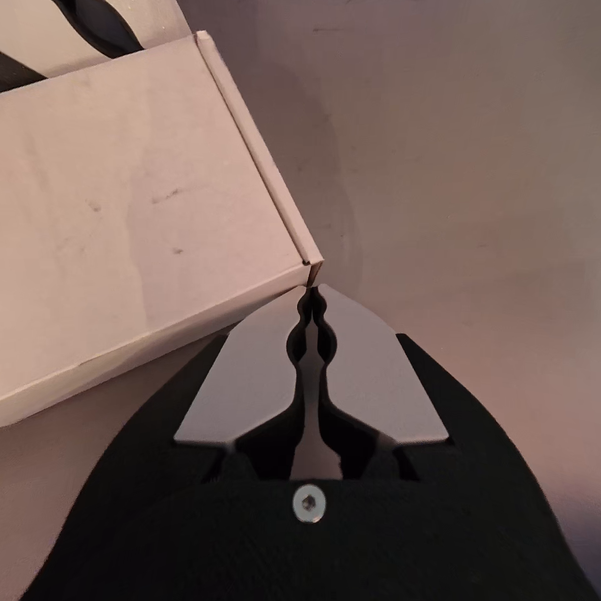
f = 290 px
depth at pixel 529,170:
16.6 cm.
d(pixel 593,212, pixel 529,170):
4.5 cm.
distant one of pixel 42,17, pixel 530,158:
Pixel 530,158.
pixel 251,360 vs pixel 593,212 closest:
Pixel 251,360.
